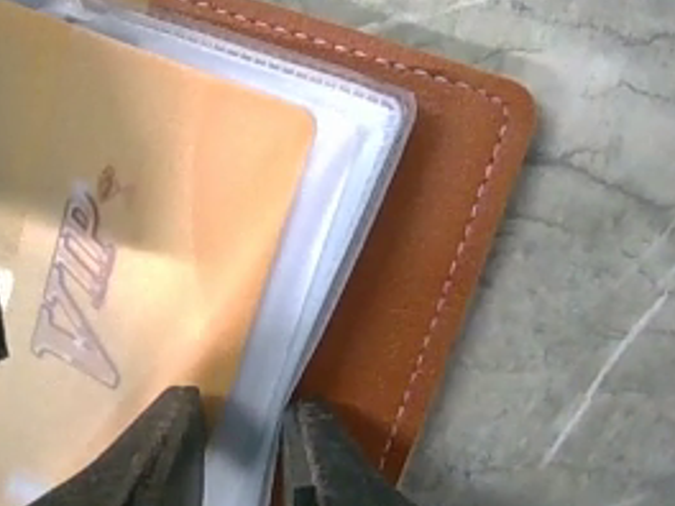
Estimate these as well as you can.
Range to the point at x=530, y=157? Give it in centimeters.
14.7 cm
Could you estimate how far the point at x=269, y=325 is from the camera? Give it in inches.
5.8 in
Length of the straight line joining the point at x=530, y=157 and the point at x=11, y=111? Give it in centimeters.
7.7 cm
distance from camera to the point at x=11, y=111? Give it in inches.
5.9 in
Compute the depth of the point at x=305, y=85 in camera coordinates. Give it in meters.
0.141 m
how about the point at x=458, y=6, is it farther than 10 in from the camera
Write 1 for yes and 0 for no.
0
